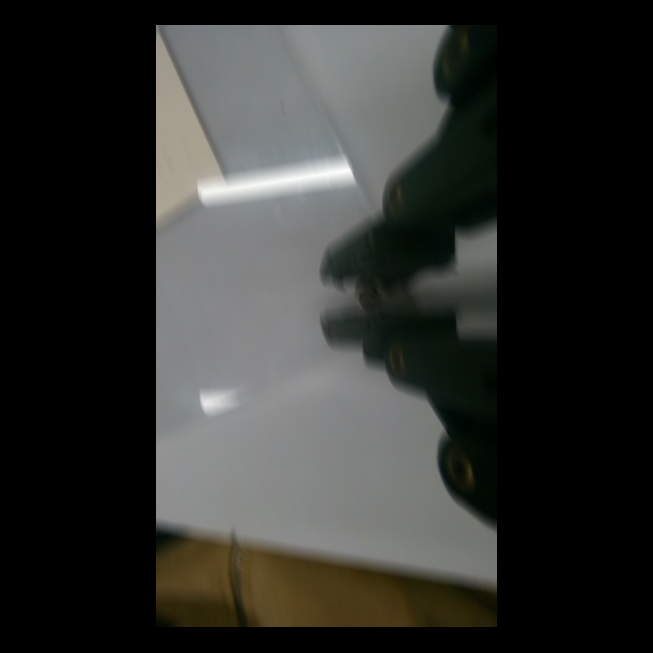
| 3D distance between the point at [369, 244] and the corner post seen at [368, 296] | 0.9 in |
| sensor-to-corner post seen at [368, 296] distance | 3.8 in |
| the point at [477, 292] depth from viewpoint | 4.5 in |
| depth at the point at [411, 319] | 2.8 in |
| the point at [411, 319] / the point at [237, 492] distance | 4.7 in |
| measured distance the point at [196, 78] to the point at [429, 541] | 8.5 in |
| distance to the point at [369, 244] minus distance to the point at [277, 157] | -2.1 in |
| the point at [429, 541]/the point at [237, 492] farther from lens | The point at [237, 492] |
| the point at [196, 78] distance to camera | 5.3 in |
